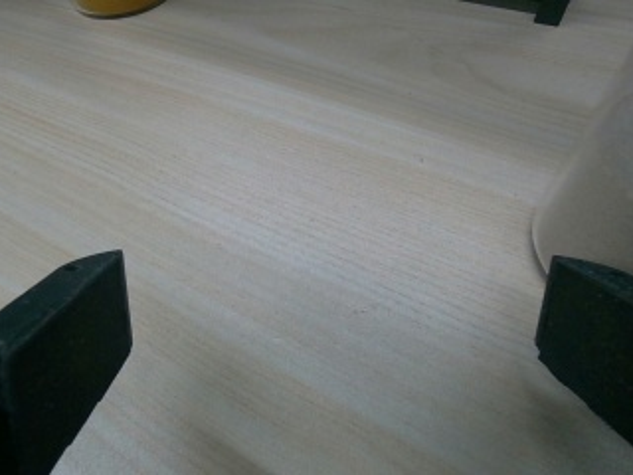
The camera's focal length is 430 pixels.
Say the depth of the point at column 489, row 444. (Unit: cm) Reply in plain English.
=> Approximately 9.8 cm.
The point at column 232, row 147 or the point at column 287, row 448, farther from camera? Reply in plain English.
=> The point at column 232, row 147, I'd say.
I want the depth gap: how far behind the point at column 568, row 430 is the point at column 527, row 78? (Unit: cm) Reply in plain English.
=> Approximately 7.1 cm.
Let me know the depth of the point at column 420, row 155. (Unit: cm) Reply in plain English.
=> Approximately 14.9 cm.
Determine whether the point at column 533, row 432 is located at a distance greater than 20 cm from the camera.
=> No
